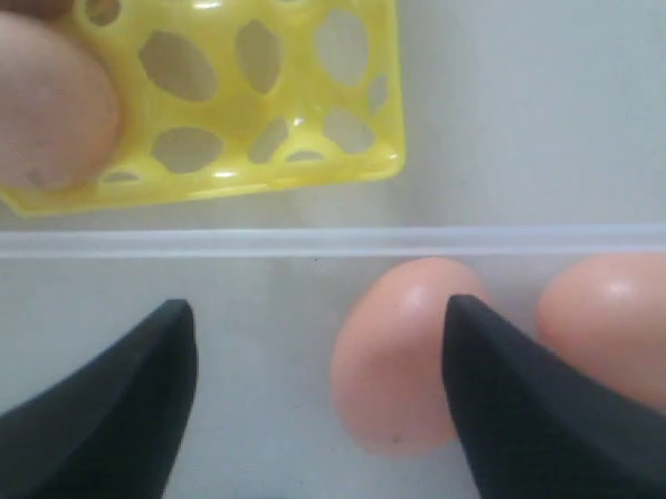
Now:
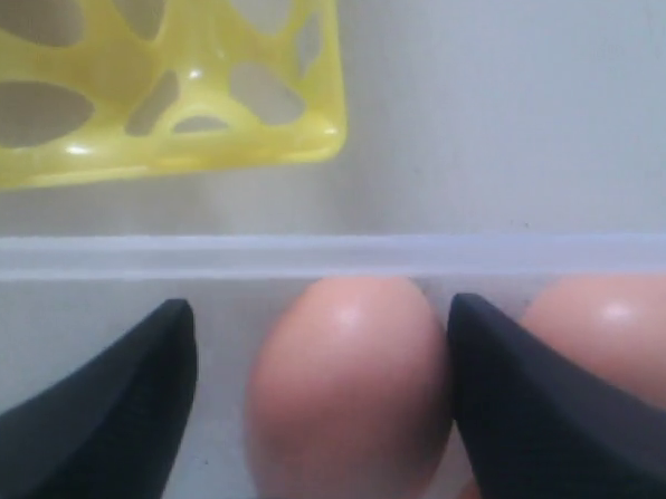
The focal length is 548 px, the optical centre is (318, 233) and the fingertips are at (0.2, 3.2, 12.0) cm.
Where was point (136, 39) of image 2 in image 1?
[254, 93]
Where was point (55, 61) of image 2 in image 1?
[196, 112]
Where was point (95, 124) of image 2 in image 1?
[226, 155]
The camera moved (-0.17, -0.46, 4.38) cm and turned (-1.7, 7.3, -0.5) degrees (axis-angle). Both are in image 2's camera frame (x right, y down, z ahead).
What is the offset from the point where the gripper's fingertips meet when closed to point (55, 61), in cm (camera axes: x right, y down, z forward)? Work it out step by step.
Match in image 1: (196, 112)
Lens distortion: small
Corrected for the turn = (196, 112) rotated by (1.7, -7.3, 0.5) degrees = (120, 88)
Shift in x = 120 − 55 = 65 px
Pixels from centre = 120 − 318 = -198 px
Depth = (focal length × move right − pixels from centre × move ahead) ÷ shift = (548 × (-0.17) − (-198) × 4.38) ÷ 65 = (-93.16 − (-867.24)) ÷ 65 = 774.08 ÷ 65 = 11.9 cm
Right of the camera = (x − centre x) × depth ÷ focal length = (55 − 318) × 11.9 ÷ 548 = -5.7 cm
Down from the camera = (y − centre y) × depth ÷ focal length = (61 − 233) × 11.9 ÷ 548 = -3.7 cm
Offset = (right, down, depth) − fingertips = (-5.7, -3.7, 11.9) − (0.2, 3.2, 12.0) = (-5.9, -6.9, -0.1) cm
Between the fingers? no
